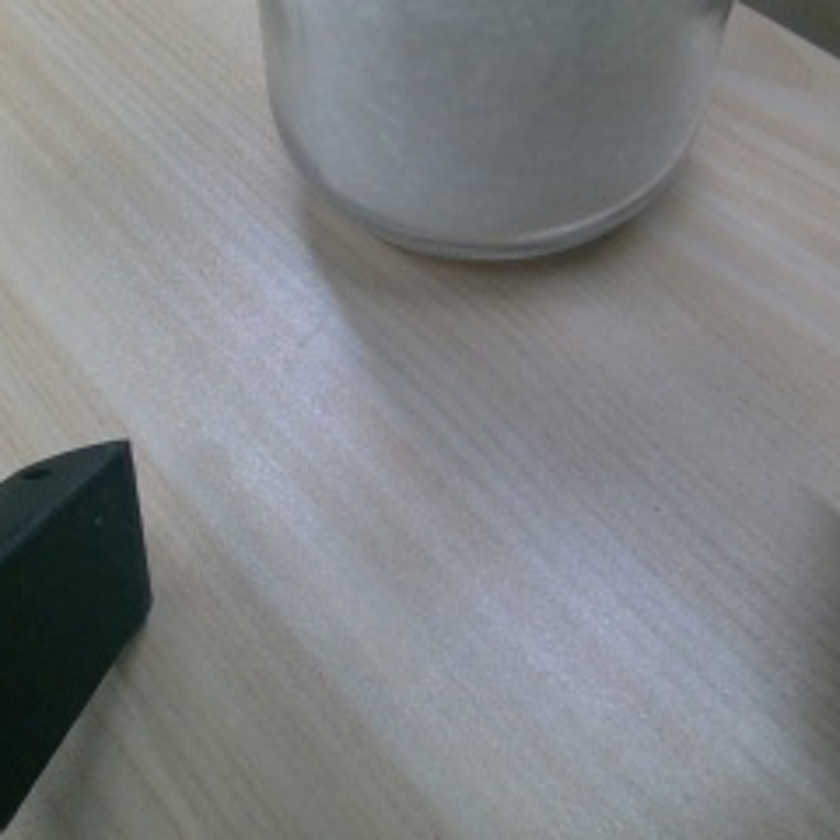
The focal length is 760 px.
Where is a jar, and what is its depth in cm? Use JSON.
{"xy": [488, 117], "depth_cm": 12.8}
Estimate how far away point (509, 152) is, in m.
0.134
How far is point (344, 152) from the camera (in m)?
0.144
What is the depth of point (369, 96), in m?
0.130
